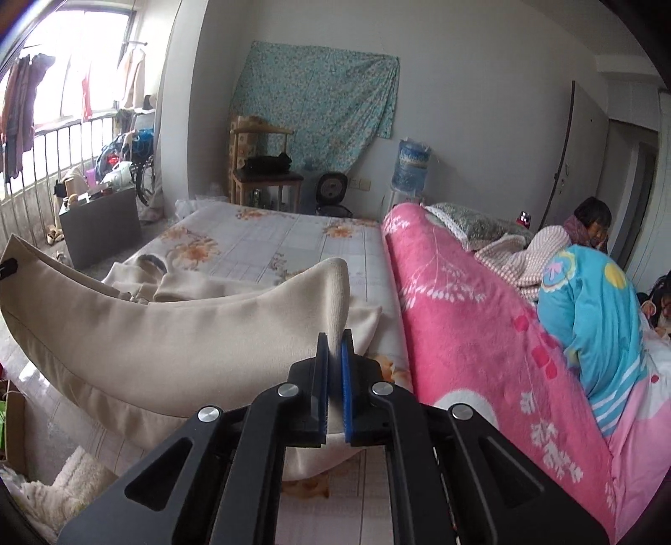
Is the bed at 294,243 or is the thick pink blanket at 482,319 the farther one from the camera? the bed
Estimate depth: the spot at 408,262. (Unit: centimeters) ~57.3 centimeters
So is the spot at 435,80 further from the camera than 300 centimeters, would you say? nope
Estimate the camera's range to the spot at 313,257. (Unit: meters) ~0.573 meters
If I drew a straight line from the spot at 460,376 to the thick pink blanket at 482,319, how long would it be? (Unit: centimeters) ~16.4 centimeters
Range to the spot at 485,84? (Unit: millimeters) ~1401 millimeters
